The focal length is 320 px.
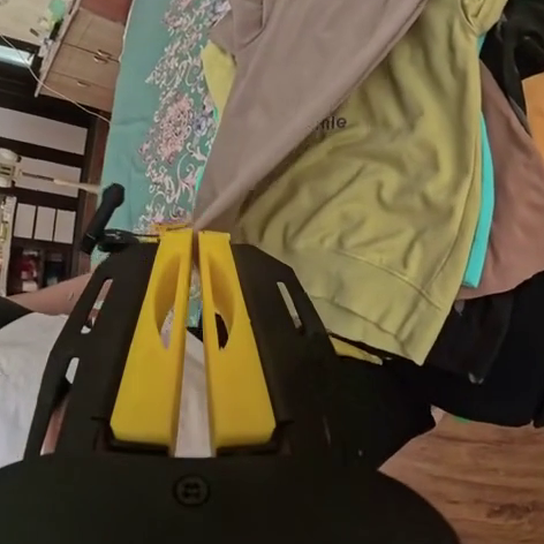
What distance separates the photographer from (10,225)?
2474 mm

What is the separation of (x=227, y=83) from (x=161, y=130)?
44.9cm

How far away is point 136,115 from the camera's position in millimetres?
1120

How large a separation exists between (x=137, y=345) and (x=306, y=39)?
539mm

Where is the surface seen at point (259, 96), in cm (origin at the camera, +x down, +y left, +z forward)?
(-29.3, 0.9, 50.0)

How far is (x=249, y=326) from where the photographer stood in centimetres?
8.4

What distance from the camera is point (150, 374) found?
68 mm

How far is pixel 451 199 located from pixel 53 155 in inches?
146.25

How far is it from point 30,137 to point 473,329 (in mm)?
3822

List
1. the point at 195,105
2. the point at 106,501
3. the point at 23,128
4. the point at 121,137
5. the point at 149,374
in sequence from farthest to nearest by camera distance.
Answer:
the point at 23,128, the point at 121,137, the point at 195,105, the point at 149,374, the point at 106,501

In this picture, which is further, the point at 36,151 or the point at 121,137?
the point at 36,151

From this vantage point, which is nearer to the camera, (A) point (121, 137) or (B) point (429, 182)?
(B) point (429, 182)

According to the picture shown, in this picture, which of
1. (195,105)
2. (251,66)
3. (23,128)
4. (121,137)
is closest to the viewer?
(251,66)

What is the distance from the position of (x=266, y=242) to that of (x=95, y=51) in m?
2.060

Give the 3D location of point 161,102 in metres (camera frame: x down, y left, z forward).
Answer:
(-0.595, 0.363, 0.987)

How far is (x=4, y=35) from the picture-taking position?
4.991 ft

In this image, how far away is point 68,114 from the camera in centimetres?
283.7

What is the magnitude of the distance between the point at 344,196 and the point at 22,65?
11.040ft

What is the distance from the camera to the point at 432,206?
0.375 meters

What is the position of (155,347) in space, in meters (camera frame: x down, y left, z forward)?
(0.019, 0.027, 0.073)

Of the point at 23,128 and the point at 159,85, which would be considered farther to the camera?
the point at 23,128

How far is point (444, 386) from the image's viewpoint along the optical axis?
43.4cm

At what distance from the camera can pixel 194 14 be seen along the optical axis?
2.953 feet
